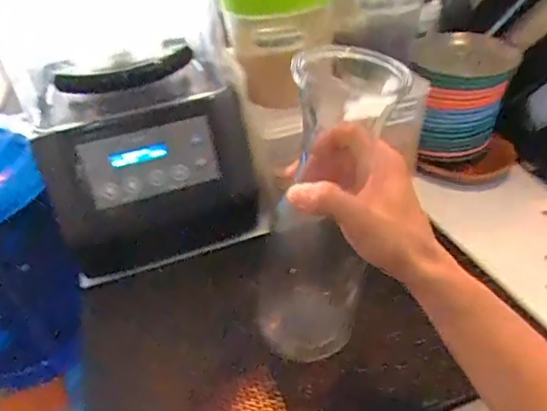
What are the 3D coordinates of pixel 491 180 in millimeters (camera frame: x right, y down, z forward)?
(314, -36, 699)

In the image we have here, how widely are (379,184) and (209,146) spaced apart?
293mm

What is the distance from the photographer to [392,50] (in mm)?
834

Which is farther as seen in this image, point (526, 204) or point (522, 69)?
point (526, 204)

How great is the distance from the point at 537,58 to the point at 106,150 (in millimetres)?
549

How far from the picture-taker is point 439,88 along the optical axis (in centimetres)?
64.9

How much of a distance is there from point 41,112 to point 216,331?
0.355 meters

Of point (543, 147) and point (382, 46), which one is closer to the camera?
point (543, 147)

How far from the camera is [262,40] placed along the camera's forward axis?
0.562m

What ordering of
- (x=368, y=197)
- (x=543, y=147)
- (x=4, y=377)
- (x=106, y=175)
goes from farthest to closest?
(x=4, y=377) > (x=543, y=147) > (x=106, y=175) > (x=368, y=197)

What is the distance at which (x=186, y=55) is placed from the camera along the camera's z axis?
0.564 m

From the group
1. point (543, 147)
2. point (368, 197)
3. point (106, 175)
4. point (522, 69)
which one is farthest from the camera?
point (543, 147)

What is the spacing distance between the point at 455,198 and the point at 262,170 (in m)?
0.303

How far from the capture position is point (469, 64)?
736mm

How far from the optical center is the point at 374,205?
13.52 inches

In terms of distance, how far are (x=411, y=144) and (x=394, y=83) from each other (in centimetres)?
38.2

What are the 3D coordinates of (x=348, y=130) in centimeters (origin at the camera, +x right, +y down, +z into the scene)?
(5.5, -5.4, 35.3)

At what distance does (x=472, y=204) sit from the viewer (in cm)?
72.4

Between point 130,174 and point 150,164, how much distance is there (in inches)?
1.03

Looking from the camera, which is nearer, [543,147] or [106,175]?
[106,175]

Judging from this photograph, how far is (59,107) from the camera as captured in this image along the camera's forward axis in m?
0.594

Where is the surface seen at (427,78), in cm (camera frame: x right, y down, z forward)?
(20.7, -17.1, 65.2)

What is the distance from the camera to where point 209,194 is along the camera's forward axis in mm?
619
